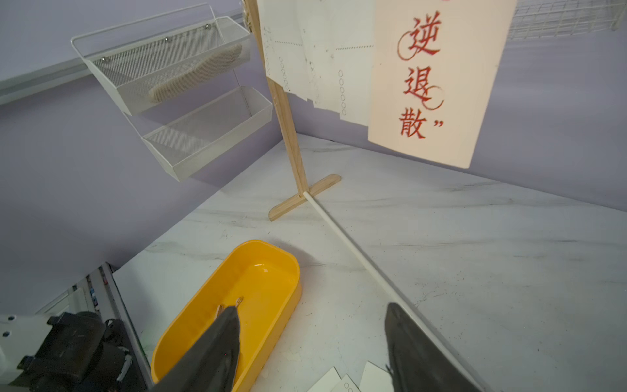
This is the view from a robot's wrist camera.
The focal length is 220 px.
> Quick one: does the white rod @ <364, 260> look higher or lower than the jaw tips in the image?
The white rod @ <364, 260> is higher in the image.
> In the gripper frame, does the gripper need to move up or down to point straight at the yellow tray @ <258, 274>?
It's down.
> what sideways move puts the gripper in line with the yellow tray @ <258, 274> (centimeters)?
Looks like 11.3 cm to the left.
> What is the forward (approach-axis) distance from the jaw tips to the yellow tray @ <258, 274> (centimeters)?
Something like 28.2 cm.
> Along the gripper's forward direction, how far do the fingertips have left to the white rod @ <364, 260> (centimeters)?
27.0 cm from the fingertips.
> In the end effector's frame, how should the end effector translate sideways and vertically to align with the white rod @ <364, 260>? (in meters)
Go 0.105 m to the right and 0.219 m down.
